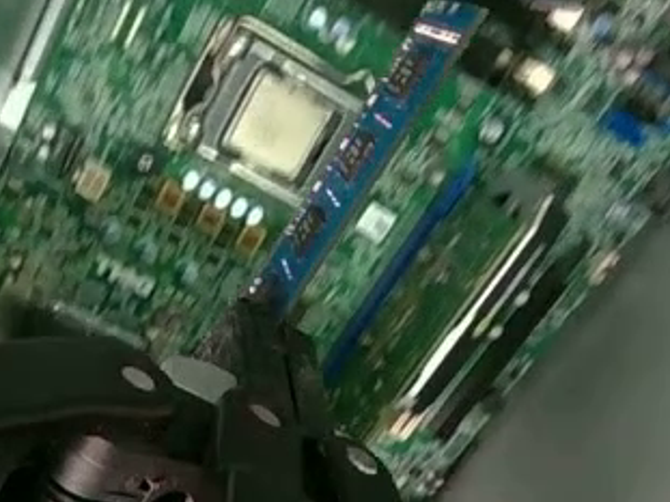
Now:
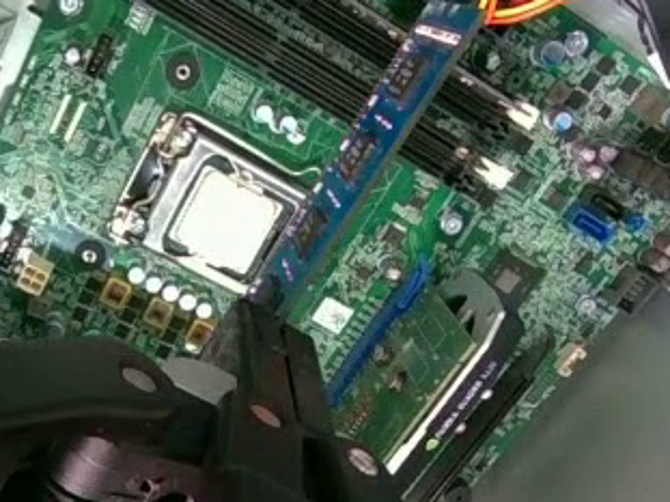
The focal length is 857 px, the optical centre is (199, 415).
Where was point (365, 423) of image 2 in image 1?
[409, 321]
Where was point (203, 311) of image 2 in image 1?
[253, 217]
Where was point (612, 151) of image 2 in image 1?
[648, 56]
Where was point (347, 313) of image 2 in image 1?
[390, 220]
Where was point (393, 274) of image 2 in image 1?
[436, 179]
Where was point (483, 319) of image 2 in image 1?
[529, 208]
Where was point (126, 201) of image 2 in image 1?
[182, 106]
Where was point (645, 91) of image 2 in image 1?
out of view
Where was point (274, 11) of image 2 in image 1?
out of view
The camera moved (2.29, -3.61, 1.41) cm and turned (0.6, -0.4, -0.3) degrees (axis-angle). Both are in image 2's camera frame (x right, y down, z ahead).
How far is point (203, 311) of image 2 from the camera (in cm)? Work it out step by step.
Same point in image 1: (253, 217)
Lens distortion: small
With the camera's turn undone = (253, 217) rotated by (-0.6, 0.4, 0.3) degrees = (260, 227)
Disparity in y = 227 - 311 = -84 px
Pixels from centre = 227 - 415 = -188 px
Depth = (focal length * move down - pixels from centre * move ahead) / disparity = (857 * (-3.61) - (-188) * 1.41) / (-84) = (-3093.77 - (-265.08)) / (-84) = -2828.69 / (-84) = 33.7 cm
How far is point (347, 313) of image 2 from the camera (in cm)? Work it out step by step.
Same point in image 1: (390, 220)
Lens distortion: small
With the camera's turn undone = (390, 220) rotated by (-0.6, 0.4, 0.3) degrees = (397, 230)
Disparity in y = 230 - 313 = -83 px
Pixels from centre = 230 - 415 = -185 px
Depth = (focal length * move down - pixels from centre * move ahead) / disparity = (857 * (-3.61) - (-185) * 1.41) / (-83) = (-3093.77 - (-260.85)) / (-83) = -2832.92 / (-83) = 34.1 cm
